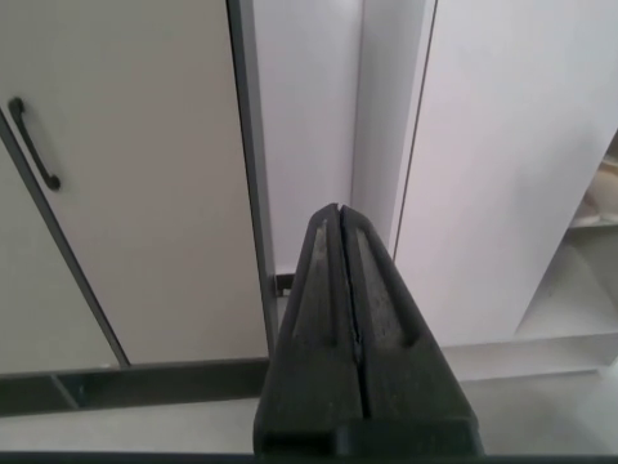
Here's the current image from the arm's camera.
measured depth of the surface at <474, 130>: 38.4 cm
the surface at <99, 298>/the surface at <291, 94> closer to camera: the surface at <99, 298>
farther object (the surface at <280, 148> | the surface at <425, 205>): the surface at <280, 148>
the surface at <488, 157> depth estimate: 40.0 cm
